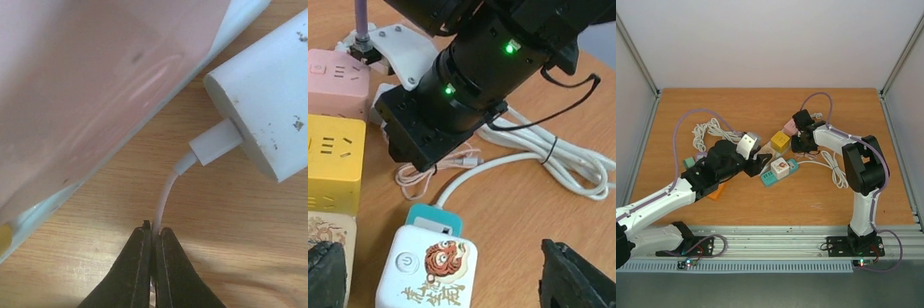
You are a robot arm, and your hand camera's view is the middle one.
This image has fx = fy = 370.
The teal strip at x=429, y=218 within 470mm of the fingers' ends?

yes

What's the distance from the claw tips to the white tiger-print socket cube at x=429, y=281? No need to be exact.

My estimate: 140mm.

